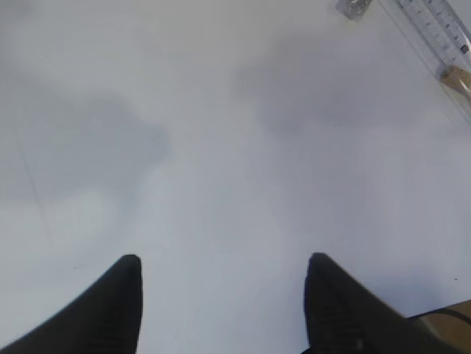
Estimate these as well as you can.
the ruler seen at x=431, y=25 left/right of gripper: Right.
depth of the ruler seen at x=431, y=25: 28.0cm.
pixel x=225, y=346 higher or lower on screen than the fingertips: Lower.
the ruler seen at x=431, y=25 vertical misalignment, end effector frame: Up 7.3cm.
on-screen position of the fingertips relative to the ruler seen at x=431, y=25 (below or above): Below.
